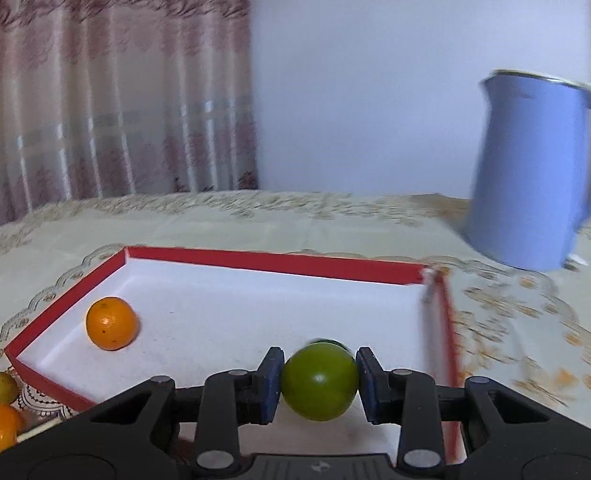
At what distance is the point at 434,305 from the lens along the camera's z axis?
25.7 centimetres

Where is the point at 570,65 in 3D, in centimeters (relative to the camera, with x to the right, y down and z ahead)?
(68.3, -47.4, 61.4)

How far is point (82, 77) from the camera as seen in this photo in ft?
2.644

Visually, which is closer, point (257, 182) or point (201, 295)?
point (201, 295)

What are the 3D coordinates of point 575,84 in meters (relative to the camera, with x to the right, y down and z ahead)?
(0.296, -0.180, 0.264)

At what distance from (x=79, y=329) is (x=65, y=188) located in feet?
2.412

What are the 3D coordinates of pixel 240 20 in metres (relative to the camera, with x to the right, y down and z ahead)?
(-0.217, -0.827, 1.130)

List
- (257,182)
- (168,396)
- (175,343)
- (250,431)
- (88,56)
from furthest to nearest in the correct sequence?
(257,182) > (88,56) > (175,343) > (250,431) > (168,396)

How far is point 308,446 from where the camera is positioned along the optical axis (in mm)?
171

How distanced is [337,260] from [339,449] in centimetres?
16.4

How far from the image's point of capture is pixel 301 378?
0.391 ft

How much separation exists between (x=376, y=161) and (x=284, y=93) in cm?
41.0

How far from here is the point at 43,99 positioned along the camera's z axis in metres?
0.708

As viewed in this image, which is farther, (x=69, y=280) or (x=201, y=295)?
(x=69, y=280)

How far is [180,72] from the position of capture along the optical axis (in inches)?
41.48

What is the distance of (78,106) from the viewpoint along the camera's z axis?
817mm

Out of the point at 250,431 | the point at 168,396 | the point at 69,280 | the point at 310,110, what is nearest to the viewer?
the point at 168,396

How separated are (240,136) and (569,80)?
117.9 centimetres

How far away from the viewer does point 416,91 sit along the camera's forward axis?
919 millimetres

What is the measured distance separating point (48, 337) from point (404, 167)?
100.3 cm

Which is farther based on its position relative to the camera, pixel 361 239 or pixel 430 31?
pixel 430 31

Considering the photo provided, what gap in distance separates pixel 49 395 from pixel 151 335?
102 mm

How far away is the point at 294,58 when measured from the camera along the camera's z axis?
43.12 inches
